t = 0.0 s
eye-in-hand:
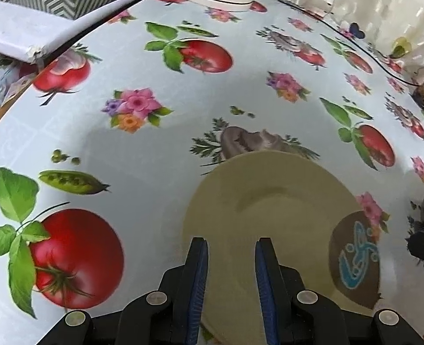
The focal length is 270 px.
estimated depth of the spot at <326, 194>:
0.193 meters
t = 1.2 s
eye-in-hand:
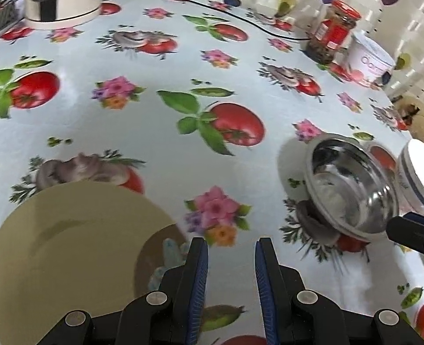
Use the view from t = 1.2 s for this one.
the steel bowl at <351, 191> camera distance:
0.291 meters
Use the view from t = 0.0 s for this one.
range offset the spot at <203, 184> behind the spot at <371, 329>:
0.106 meters
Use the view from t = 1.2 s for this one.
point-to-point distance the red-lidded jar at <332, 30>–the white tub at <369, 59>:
0.100 meters
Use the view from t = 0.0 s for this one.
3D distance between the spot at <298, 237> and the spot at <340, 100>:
0.239 meters
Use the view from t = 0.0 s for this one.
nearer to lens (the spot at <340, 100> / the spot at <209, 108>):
the spot at <209, 108>
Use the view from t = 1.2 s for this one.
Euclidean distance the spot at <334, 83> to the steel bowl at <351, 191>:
0.258 meters
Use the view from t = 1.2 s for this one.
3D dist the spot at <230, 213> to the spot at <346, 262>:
0.129 meters
